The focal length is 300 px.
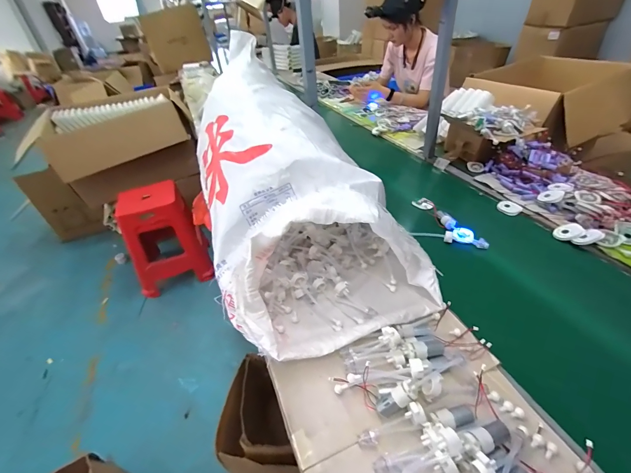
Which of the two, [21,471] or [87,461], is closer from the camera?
[87,461]

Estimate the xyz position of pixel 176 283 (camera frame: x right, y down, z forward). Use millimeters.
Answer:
(-889, 298, 1935)

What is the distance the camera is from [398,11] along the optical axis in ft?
5.177

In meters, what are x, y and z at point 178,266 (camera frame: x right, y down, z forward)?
(-0.874, 0.194, 1.943)

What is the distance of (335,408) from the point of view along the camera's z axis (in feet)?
1.557

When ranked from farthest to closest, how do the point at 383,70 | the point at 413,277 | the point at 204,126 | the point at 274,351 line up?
the point at 383,70, the point at 204,126, the point at 413,277, the point at 274,351

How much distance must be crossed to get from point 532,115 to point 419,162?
404mm

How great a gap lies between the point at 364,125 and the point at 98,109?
1.826 meters

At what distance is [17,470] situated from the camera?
1384 mm

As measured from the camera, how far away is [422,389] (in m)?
0.452

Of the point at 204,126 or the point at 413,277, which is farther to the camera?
the point at 204,126

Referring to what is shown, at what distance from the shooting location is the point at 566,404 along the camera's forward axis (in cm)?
68.1

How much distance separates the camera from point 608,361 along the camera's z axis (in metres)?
0.651

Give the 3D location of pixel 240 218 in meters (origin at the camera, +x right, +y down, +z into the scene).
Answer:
(-0.153, -0.037, 0.622)

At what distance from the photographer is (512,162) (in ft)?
3.202

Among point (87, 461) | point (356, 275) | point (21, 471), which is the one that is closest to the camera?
point (356, 275)

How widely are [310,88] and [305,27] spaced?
0.143m

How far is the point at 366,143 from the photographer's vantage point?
145.2 centimetres

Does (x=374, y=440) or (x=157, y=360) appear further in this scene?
(x=157, y=360)

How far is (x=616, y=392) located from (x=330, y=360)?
621mm

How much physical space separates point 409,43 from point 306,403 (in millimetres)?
2019

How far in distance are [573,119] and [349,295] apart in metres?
2.011

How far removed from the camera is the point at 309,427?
45.5cm
